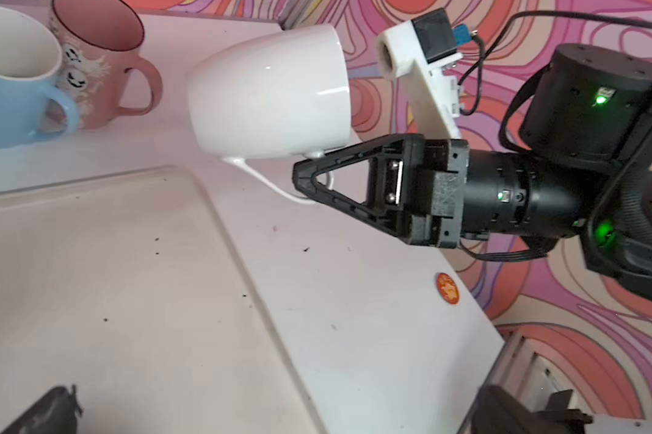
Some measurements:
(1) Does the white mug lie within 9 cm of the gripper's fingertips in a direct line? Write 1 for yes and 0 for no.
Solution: 0
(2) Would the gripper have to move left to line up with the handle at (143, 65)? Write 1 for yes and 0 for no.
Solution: 1
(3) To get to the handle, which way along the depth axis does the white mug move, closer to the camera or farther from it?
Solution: farther
